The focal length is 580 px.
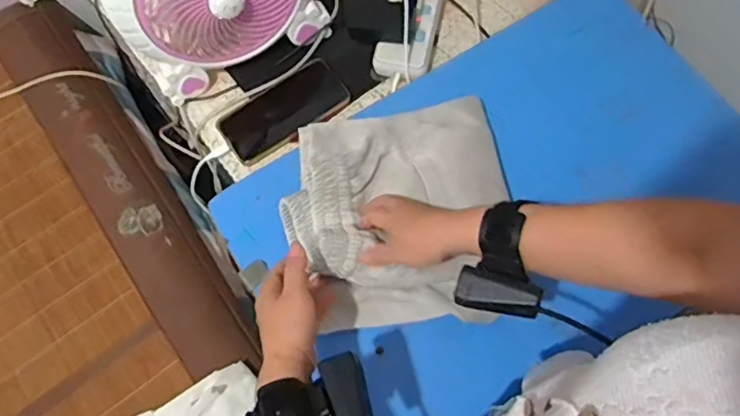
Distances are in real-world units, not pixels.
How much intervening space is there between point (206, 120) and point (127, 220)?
381 millimetres

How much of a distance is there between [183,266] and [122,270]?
10.0 cm

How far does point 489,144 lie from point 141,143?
74.8cm

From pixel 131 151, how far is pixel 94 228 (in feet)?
0.538

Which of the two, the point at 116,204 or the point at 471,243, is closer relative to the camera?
the point at 471,243

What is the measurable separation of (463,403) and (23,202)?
34.59 inches

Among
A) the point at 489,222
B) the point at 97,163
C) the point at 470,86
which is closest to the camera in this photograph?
the point at 489,222

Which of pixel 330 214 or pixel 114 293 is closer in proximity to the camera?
pixel 330 214

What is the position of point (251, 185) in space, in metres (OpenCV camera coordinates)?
(-0.142, -0.027, 0.696)

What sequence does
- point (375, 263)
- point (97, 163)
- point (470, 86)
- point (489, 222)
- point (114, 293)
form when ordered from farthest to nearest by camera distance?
point (97, 163) > point (114, 293) > point (470, 86) > point (375, 263) > point (489, 222)

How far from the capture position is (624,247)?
0.419 metres

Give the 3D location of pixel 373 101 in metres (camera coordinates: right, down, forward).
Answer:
(0.004, -0.136, 0.738)

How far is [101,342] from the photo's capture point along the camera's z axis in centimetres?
95.2

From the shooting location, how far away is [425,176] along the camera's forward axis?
25.18 inches

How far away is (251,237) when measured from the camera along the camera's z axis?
665 millimetres

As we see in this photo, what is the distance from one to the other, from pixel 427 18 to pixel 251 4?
8.81 inches

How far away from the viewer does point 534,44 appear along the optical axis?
752 millimetres

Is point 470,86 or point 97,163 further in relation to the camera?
point 97,163

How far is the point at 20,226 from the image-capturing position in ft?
3.388

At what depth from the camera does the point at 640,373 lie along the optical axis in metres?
0.266

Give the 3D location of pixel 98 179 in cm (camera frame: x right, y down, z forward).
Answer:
(-49.7, -5.2, 106.2)

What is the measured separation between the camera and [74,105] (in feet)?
3.613

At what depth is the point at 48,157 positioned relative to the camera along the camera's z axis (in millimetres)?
1075
